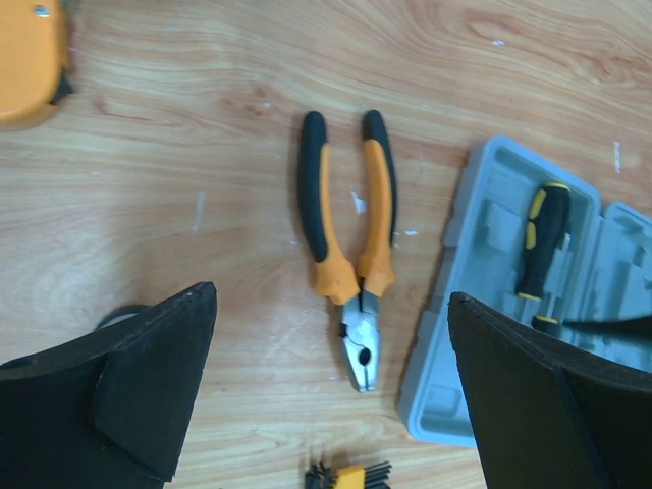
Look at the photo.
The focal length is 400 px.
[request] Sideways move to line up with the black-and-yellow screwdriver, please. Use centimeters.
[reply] right 14.8
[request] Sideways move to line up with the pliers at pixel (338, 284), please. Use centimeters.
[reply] right 0.3
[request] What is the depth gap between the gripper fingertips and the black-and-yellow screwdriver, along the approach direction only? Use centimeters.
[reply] 11.4
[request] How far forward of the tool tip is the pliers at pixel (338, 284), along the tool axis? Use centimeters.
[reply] 4.3
